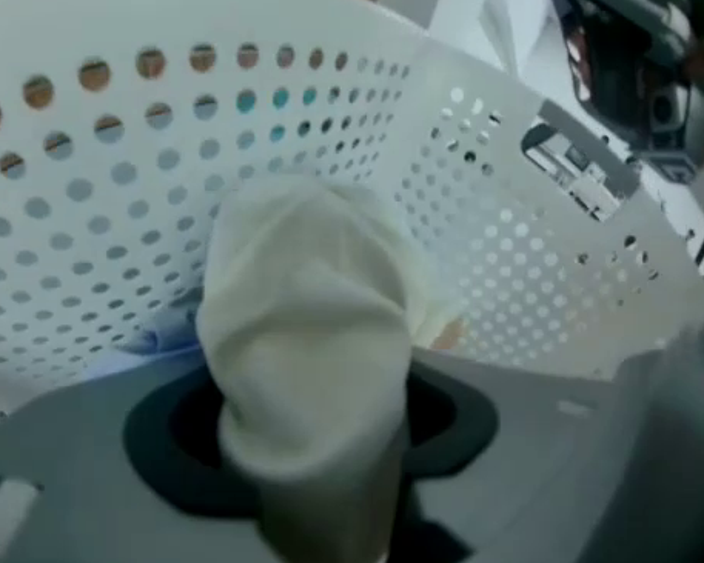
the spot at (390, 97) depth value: 122 mm
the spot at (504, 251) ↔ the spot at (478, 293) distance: 41 mm
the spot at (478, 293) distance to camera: 190 mm
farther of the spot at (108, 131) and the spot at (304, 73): The spot at (304, 73)
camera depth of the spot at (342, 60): 76 mm
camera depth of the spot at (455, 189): 161 mm
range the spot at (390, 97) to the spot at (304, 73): 78 mm
